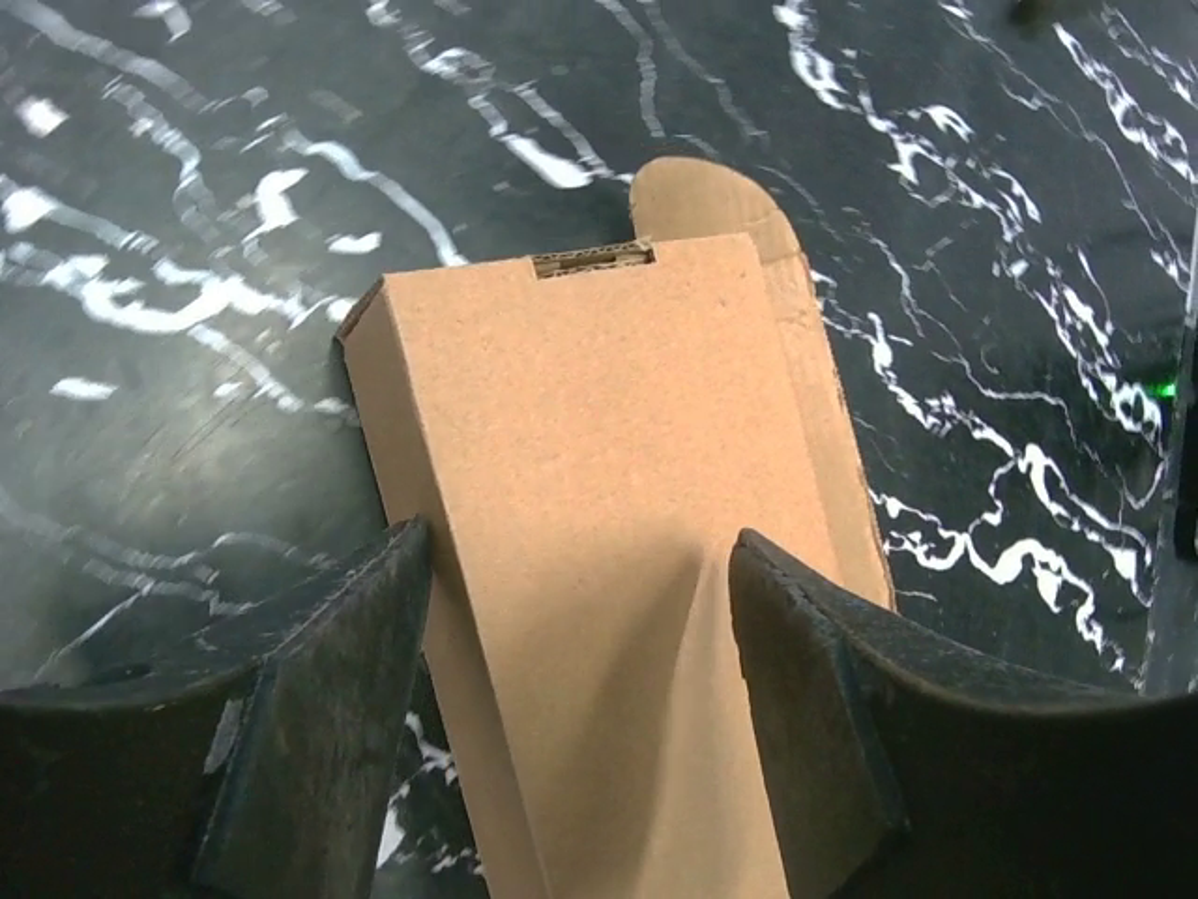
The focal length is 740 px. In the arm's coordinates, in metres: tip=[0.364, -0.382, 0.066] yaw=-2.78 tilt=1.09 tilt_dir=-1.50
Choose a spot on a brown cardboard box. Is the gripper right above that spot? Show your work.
Brown cardboard box: pixel (584, 412)
Where the gripper would land: (576, 547)
Gap right in the image ≈ -0.002 m
Gap up in the image ≈ 0.026 m
Image right, in the arm's axes = (cos(yaw), sin(yaw)) = (cos(-2.78), sin(-2.78)) = (-0.935, -0.354)
Image up, in the arm's axes = (-sin(yaw), cos(yaw)) = (0.354, -0.935)
Move = gap right × image right + gap up × image up = -0.002 × (-0.935, -0.354) + 0.026 × (0.354, -0.935) = (0.011, -0.024) m
Goal = tip + move = (0.364, -0.382) + (0.011, -0.024) = (0.375, -0.406) m
Distance to move = √(0.011² + (-0.024)²) = 0.026 m
Lined up (within 0.02 m)? 0.026 ≥ 0.02, so no
